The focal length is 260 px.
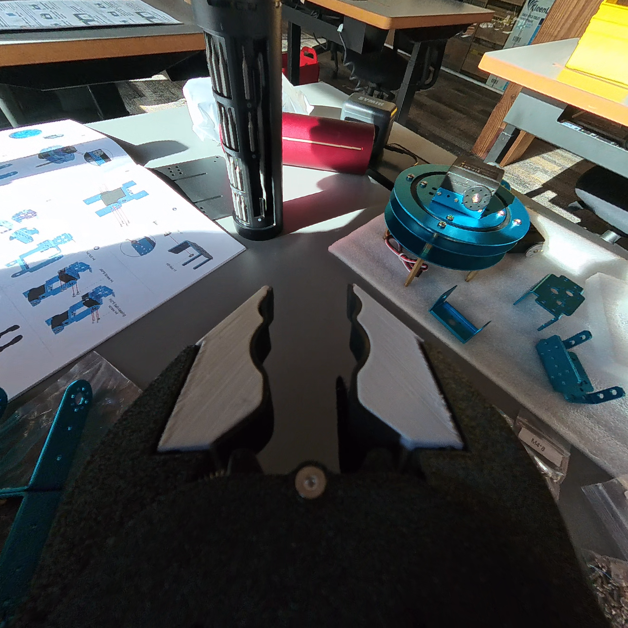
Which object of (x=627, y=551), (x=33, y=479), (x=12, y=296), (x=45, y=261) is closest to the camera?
(x=33, y=479)

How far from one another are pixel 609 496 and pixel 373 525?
0.833ft

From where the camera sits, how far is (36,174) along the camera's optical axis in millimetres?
302

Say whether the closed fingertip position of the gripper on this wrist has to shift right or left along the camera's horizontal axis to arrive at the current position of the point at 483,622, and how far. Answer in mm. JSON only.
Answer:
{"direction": "right", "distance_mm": 24}

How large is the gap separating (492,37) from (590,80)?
3.28m

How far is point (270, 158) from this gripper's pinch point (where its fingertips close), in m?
0.15

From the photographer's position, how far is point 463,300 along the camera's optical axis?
0.885 feet

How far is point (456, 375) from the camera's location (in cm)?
8.0

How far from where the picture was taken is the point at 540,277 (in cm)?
29.7

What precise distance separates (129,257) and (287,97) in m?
0.33

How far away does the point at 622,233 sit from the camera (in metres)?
1.06

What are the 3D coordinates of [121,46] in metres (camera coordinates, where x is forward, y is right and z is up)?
(0.620, -0.453, 0.630)

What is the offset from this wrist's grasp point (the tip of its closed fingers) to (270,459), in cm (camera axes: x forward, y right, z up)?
(3.0, -2.9, -11.5)

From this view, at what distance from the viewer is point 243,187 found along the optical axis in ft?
0.82

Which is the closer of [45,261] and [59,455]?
[59,455]

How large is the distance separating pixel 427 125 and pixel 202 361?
9.814 ft

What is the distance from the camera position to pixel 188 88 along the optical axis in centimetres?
37.3

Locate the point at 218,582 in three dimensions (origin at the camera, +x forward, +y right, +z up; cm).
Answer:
(4.0, -1.4, -4.1)

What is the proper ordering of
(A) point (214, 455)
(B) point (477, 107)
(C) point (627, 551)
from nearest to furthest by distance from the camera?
(A) point (214, 455)
(C) point (627, 551)
(B) point (477, 107)

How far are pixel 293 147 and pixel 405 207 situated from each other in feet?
0.69

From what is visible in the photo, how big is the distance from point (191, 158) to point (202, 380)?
40.1 cm

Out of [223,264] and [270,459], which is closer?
[270,459]

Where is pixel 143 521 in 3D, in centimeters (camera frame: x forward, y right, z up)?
(4.6, -3.0, -3.6)

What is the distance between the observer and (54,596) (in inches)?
1.63

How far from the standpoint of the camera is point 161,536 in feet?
0.15

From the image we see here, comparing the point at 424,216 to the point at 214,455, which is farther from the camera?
the point at 424,216

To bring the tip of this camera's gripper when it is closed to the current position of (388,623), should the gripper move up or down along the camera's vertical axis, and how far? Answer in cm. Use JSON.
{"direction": "down", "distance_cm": 5.8}
